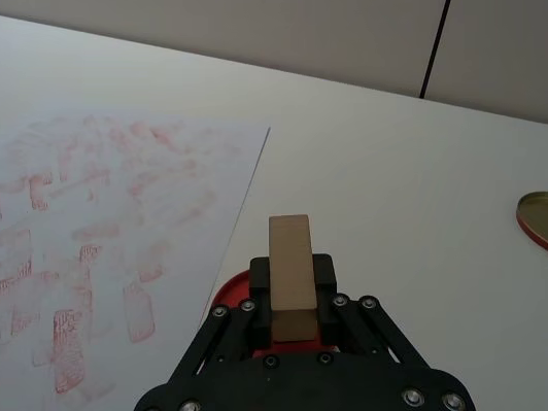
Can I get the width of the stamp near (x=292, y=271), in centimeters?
1.7cm
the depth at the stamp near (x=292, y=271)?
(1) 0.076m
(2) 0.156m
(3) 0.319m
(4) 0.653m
2
